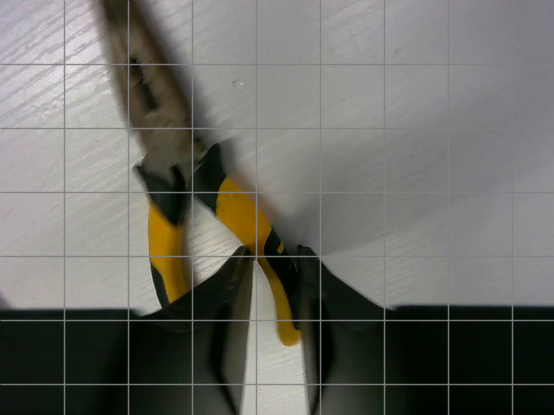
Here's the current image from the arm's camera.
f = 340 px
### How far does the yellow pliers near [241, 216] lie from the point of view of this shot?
The yellow pliers near [241, 216] sits about 5.2 in away.

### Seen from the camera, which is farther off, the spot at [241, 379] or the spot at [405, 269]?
The spot at [405, 269] is further away.

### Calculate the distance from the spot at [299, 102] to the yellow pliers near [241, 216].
I'd say 1.9 in.

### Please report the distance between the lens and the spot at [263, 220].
Maybe 5.3 in.

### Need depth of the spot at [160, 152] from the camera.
It's about 4.7 in away.

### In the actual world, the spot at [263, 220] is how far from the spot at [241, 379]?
That's roughly 2.2 in.

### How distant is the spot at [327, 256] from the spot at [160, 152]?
About 3.2 in apart.

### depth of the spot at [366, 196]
Somewhere near 5.4 in.

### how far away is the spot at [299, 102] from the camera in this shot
Maybe 4.8 in.

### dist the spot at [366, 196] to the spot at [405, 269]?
Just about 1.6 in.

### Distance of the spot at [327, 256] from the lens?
Approximately 5.8 in.

